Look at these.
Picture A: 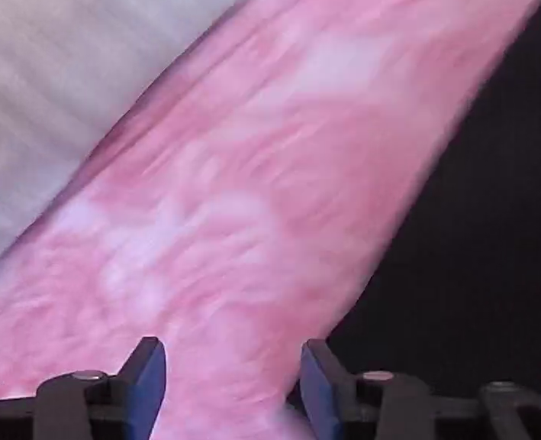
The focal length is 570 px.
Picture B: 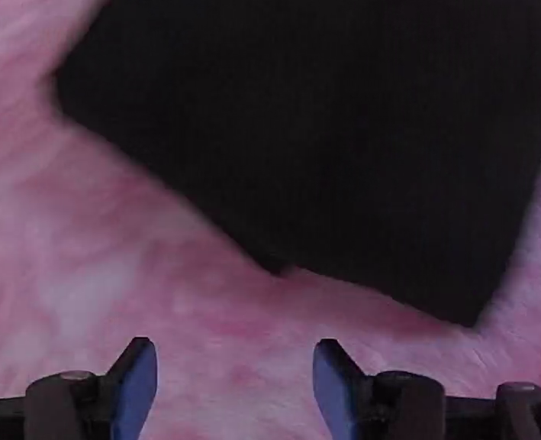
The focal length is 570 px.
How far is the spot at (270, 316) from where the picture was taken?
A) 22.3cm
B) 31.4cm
A) 22.3cm
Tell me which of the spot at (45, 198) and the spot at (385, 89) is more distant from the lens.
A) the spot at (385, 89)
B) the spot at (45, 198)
B) the spot at (45, 198)
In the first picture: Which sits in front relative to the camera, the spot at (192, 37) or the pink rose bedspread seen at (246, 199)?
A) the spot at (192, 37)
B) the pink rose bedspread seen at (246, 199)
B) the pink rose bedspread seen at (246, 199)
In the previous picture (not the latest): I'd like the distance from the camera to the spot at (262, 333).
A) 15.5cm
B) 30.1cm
B) 30.1cm
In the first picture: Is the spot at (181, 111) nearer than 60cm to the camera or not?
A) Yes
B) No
A) Yes
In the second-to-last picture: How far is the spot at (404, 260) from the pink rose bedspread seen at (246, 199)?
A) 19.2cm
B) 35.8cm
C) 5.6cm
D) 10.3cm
D) 10.3cm
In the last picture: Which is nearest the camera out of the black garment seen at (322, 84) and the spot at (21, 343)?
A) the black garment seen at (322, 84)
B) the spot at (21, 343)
A) the black garment seen at (322, 84)
